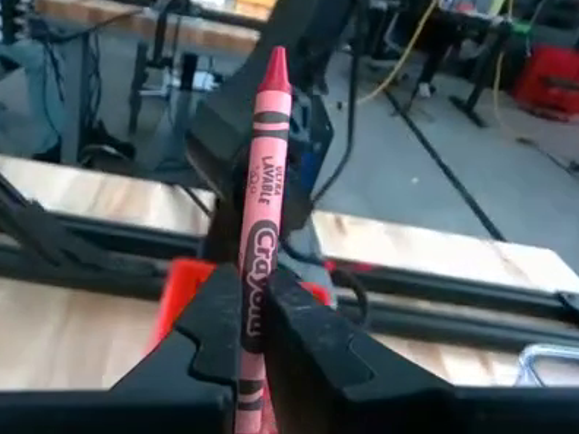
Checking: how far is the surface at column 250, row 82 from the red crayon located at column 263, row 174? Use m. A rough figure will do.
0.22m
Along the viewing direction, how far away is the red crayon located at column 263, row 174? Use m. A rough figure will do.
0.10m
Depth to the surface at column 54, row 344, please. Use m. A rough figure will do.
0.31m
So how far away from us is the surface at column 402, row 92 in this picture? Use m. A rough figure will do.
4.36m
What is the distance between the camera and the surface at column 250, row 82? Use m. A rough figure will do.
0.31m
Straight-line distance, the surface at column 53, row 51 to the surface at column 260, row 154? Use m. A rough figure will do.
1.51m
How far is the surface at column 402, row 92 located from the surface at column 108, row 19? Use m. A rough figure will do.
3.52m
